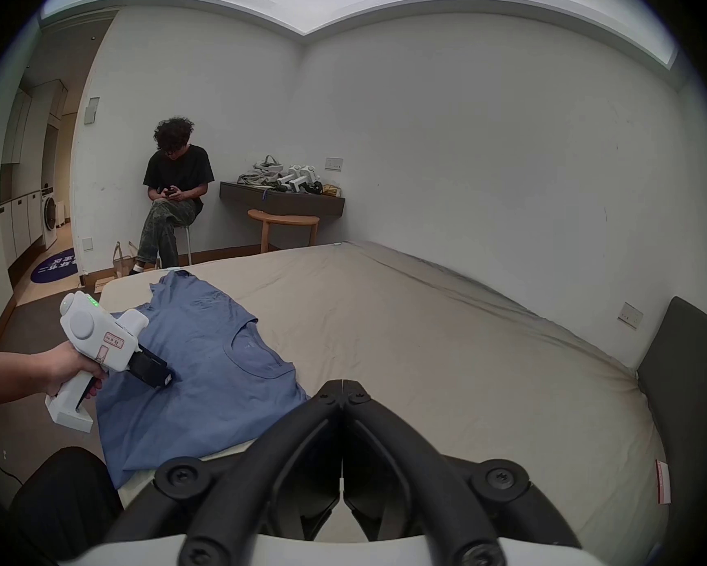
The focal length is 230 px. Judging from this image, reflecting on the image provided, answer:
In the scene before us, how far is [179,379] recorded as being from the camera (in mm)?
319

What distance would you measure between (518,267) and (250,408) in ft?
4.258

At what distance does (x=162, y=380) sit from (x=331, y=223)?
1.650 metres

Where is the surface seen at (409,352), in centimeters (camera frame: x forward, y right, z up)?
(55.8, 14.4, -17.6)

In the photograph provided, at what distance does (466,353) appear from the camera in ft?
1.949

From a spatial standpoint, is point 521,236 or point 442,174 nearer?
point 521,236

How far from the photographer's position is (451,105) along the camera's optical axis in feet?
3.344

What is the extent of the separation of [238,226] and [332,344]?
1944 mm

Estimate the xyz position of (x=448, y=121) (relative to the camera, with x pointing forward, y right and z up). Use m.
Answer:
(1.064, 0.561, 0.940)

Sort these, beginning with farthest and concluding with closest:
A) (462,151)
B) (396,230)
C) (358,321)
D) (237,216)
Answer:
(237,216)
(396,230)
(462,151)
(358,321)

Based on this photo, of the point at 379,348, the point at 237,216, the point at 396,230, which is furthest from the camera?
the point at 237,216

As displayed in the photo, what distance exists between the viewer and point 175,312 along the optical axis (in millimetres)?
477

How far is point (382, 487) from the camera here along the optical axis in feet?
0.185

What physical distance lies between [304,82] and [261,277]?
2.058 metres

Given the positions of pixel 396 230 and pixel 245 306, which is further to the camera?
pixel 396 230

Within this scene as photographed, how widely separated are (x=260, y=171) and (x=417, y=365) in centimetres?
183.5

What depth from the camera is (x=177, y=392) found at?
0.296m

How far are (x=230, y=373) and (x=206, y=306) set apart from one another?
25.3cm

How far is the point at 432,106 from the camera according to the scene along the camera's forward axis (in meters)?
1.085

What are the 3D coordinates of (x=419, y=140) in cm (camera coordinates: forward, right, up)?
(120.8, 40.9, 86.6)

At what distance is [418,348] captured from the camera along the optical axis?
583 mm

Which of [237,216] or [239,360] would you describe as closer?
[239,360]

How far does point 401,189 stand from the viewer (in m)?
1.362
